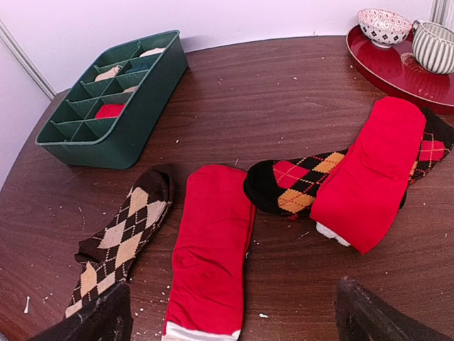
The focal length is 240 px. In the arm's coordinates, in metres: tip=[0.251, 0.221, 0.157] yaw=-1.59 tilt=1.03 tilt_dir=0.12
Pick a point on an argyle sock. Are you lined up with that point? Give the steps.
Argyle sock: at (106, 255)
Where the gripper would land if it went straight down: (270, 306)
Offset right in the image: about -0.204 m
Offset up in the image: about 0.058 m
Image right, in the arm's axes = (cos(yaw), sin(yaw)) = (cos(-1.59), sin(-1.59)) = (-0.019, -1.000)
Image up, in the arm's axes = (-sin(yaw), cos(yaw)) = (1.000, -0.019)
Move = offset right * image right + offset up * image up = -0.204 * (-0.019, -1.000) + 0.058 * (1.000, -0.019) = (0.062, 0.203) m
Goal = tip + move = (0.251, 0.221) + (0.062, 0.203) = (0.313, 0.424) m
Distance to move = sqrt(0.062^2 + 0.203^2) = 0.212 m
Lined up (within 0.02 m)? 0.212 >= 0.02, so no
